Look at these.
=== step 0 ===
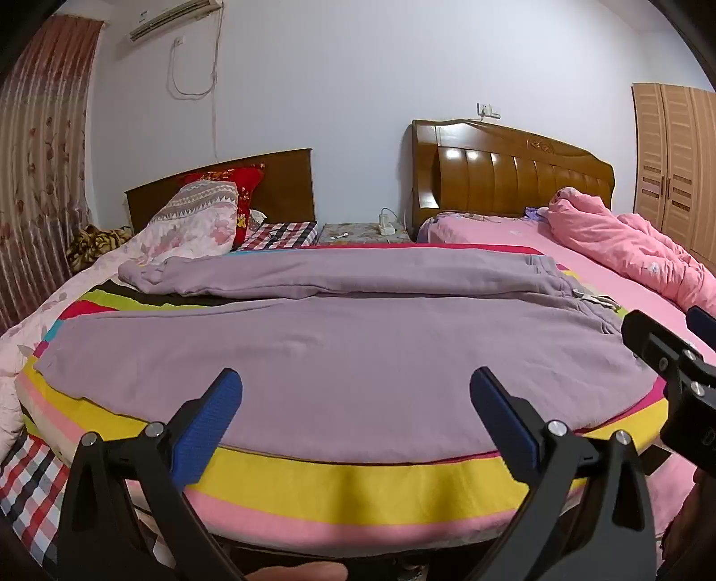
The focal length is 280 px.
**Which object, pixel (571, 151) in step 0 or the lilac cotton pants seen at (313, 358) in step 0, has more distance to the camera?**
pixel (571, 151) in step 0

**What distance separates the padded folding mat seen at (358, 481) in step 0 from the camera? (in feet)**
0.5

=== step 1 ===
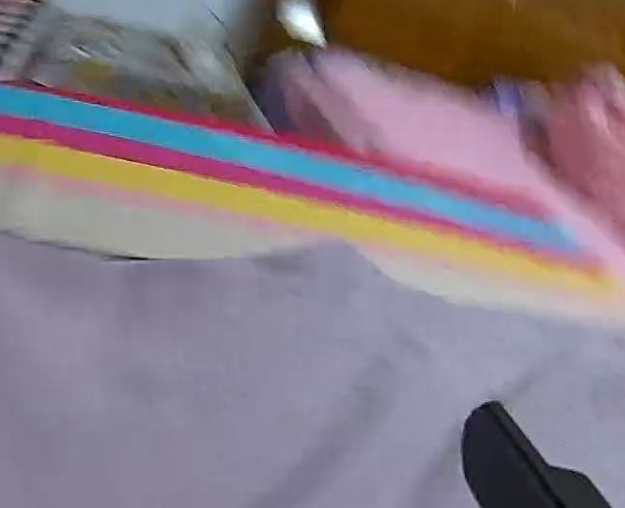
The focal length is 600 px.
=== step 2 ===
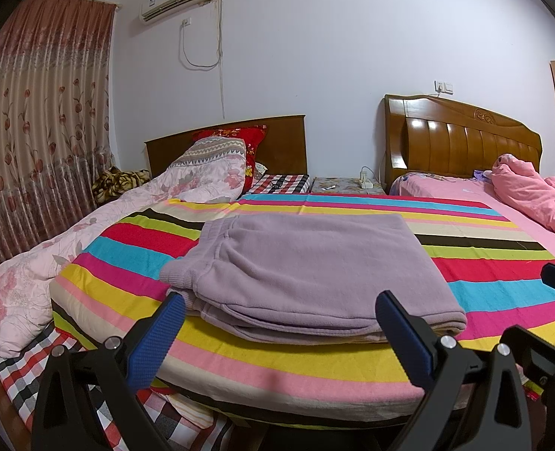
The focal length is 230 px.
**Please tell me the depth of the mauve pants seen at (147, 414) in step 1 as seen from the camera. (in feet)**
0.8

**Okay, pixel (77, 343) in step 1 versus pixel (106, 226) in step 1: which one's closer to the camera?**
pixel (77, 343) in step 1

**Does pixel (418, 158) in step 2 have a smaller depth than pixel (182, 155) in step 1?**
no

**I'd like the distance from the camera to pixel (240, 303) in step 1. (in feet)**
1.1

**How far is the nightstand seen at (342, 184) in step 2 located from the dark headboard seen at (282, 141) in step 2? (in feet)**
1.8

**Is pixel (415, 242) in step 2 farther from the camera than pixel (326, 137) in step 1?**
no

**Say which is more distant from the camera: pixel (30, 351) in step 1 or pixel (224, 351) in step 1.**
pixel (224, 351) in step 1

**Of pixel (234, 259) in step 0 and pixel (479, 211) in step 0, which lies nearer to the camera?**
pixel (234, 259) in step 0

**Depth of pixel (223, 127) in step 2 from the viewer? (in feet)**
5.4

